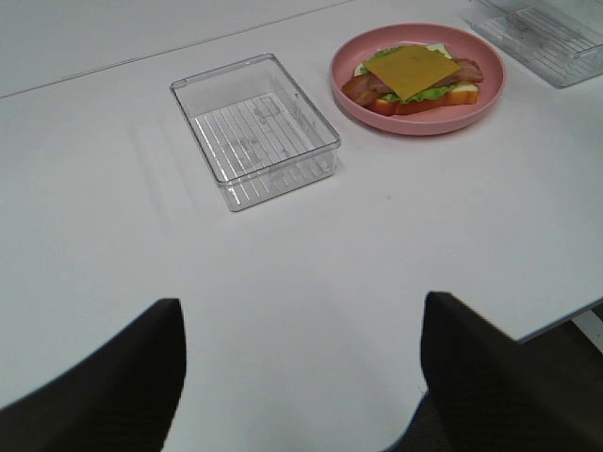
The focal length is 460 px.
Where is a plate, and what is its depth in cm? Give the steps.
Location: (443, 120)
Edges: (331, 79), (504, 79)
Size in pixels = 504 - 331 = 173 px
Physical size ≈ 20.4 cm
Distance = focal length × physical size / size in pixels = 460 × 20.4 / 173 = 54.2 cm
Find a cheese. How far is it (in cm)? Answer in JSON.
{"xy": [413, 68], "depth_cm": 55.4}
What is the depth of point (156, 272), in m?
0.432
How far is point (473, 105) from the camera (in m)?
0.554
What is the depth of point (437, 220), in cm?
45.3
